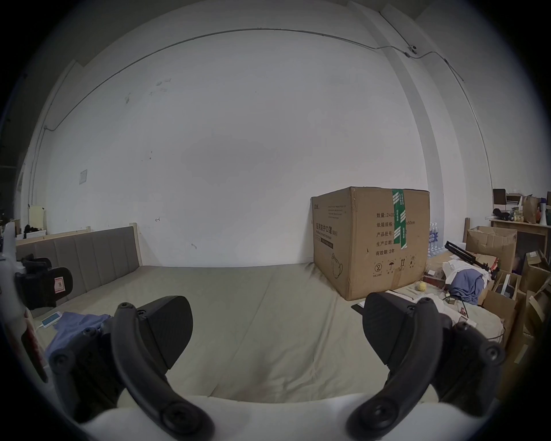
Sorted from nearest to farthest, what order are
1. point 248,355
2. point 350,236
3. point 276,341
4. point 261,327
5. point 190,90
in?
1. point 248,355
2. point 276,341
3. point 261,327
4. point 350,236
5. point 190,90

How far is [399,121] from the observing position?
1.20 metres

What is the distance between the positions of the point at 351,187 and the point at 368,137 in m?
1.02

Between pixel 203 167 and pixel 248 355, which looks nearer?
pixel 248 355

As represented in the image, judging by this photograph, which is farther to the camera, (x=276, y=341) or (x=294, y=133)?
(x=294, y=133)

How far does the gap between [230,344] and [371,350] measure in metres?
0.43

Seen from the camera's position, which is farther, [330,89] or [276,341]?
[330,89]

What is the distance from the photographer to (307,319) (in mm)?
530

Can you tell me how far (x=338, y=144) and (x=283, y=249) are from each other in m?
0.97

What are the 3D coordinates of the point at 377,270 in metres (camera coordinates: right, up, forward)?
(0.456, -0.220, 0.619)

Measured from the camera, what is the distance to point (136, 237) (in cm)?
109.9

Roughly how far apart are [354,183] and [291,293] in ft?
3.25

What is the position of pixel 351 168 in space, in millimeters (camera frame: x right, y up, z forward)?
(629, 427, 1210)

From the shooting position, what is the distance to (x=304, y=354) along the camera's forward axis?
35.8 cm

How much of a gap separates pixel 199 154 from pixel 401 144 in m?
1.90

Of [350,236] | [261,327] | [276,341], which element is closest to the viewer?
[276,341]

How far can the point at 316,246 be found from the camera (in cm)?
114.8

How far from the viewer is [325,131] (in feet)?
3.87

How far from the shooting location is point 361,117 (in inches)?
46.62

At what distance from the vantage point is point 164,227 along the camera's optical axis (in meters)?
1.15

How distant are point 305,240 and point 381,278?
2.186ft

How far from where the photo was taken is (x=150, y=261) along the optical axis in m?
1.14

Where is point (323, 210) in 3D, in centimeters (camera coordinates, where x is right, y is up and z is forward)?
(28.8, 6.5, 95.2)
